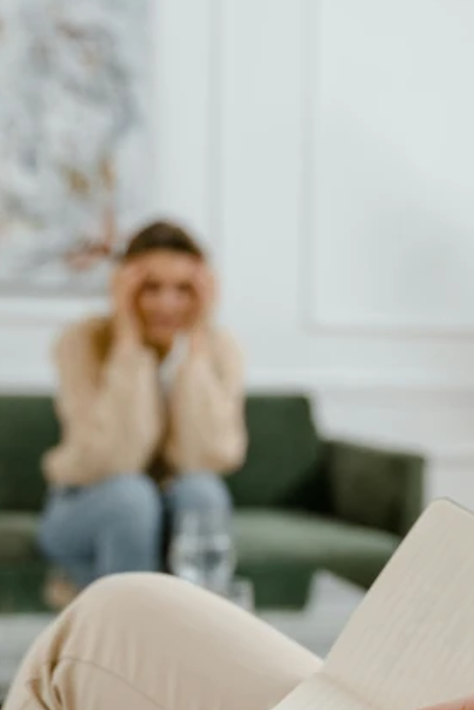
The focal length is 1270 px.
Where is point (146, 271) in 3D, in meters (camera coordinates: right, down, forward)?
(-0.21, -0.19, 3.00)

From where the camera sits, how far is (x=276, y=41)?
3687mm

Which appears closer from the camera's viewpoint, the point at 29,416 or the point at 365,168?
the point at 29,416

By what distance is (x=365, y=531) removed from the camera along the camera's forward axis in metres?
2.93

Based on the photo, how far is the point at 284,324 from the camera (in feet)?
12.1

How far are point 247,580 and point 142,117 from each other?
170 cm

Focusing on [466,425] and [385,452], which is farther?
[466,425]

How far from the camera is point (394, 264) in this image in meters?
3.77

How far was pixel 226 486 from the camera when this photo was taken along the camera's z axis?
3303mm

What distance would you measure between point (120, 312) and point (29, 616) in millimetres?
1181

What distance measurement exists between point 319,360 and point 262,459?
487 mm

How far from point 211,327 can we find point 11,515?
664 mm

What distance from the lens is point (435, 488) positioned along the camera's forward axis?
374cm

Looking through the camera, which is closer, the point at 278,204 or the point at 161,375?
the point at 161,375

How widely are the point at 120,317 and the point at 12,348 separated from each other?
0.57 m

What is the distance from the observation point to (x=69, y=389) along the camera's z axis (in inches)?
116

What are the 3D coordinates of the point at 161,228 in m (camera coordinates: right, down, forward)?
(-0.18, -0.30, 3.02)

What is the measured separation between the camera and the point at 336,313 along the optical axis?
146 inches

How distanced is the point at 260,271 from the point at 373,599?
285 cm

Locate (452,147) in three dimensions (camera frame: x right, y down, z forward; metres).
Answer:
(0.64, -0.61, 3.83)

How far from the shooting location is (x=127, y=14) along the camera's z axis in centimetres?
354
